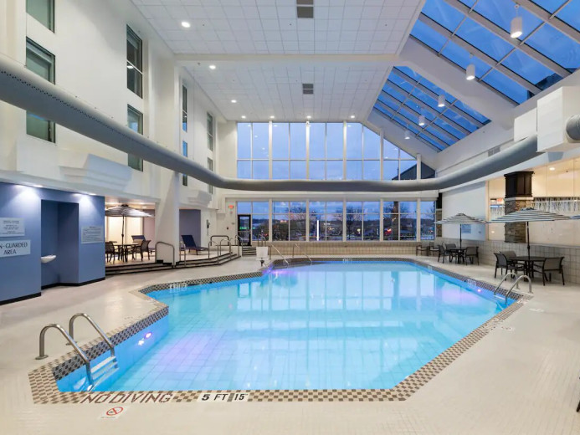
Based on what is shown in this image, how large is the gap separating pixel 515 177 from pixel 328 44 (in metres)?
6.88

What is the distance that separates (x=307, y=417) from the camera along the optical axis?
8.31 ft

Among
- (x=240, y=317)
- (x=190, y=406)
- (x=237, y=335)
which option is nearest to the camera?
(x=190, y=406)

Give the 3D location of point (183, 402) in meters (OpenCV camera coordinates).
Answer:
(-0.86, 1.51, 2.82)

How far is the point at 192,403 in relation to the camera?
2.80 m

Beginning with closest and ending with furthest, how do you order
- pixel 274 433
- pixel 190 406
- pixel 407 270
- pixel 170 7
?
pixel 274 433, pixel 190 406, pixel 170 7, pixel 407 270

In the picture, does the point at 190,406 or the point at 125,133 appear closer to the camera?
the point at 190,406

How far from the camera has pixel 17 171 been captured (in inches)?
220

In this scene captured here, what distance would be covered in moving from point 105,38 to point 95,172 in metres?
3.32

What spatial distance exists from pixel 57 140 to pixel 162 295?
3.78m

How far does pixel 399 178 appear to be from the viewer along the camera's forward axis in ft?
57.4

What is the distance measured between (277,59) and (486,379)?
400 inches

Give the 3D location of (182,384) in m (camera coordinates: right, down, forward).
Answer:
(-1.16, 1.81, 3.75)

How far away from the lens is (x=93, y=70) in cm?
763

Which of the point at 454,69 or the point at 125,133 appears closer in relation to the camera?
the point at 125,133

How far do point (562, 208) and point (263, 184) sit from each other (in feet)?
34.9

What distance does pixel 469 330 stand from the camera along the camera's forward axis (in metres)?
5.42

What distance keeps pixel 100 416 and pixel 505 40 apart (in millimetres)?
9957

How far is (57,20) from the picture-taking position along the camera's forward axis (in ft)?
21.8

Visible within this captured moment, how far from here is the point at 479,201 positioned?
12.5m

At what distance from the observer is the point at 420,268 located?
1283 cm

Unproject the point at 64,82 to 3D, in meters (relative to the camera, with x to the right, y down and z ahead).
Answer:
(-4.34, -2.62, 6.81)
